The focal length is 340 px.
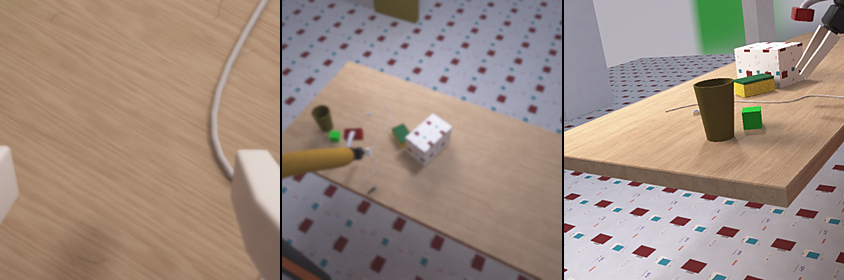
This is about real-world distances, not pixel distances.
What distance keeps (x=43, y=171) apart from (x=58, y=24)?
0.078 metres

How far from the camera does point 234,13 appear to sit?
7.11 inches

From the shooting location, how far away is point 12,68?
180 mm

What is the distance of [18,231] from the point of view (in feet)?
0.544

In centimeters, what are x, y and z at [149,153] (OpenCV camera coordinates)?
(0.5, 0.7, 16.9)

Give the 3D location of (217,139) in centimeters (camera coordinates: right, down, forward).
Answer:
(3.8, 0.0, 16.6)

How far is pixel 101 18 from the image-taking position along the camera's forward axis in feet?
0.600

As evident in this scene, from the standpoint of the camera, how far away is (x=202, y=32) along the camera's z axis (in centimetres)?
17.9

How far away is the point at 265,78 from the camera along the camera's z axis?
0.570 ft

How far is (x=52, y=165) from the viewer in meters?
0.170

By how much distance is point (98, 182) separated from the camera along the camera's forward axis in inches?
6.62

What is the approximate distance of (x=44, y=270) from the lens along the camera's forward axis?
16.2cm

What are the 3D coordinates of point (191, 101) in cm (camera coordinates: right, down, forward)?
(2.6, -1.9, 17.3)
